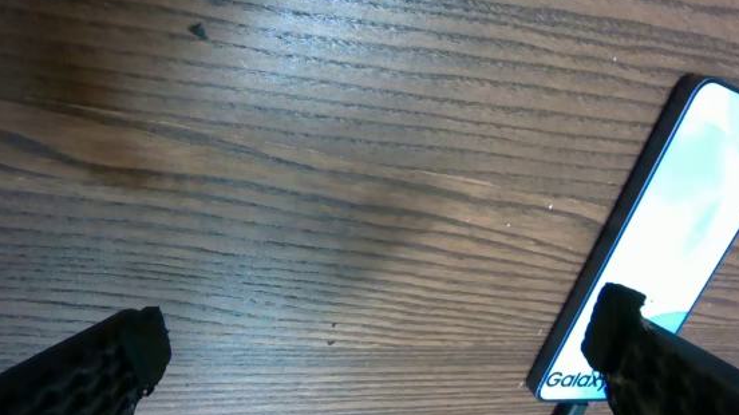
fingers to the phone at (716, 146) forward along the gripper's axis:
94 millimetres
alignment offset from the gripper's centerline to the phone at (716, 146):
Right: 145 millimetres / up: 7 millimetres
